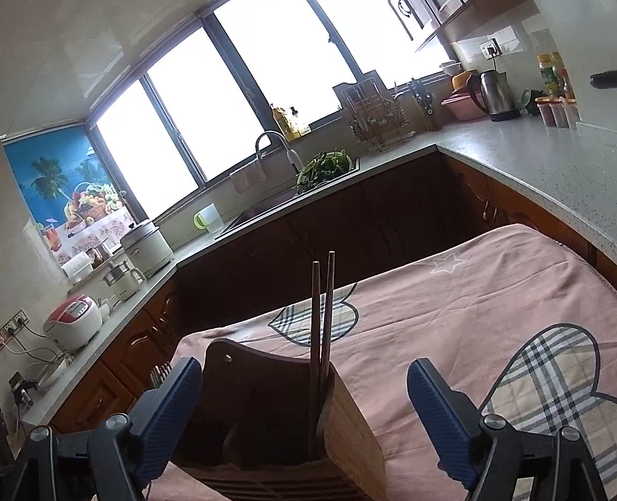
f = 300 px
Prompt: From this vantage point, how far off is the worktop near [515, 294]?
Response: 0.32 m

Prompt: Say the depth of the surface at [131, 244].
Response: 1.56 m

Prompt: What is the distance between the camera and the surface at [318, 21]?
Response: 1.55 m

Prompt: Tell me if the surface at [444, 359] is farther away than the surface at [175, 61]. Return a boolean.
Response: False

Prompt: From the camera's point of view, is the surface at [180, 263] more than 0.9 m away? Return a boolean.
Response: True

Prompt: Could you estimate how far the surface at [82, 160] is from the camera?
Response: 1.82 m

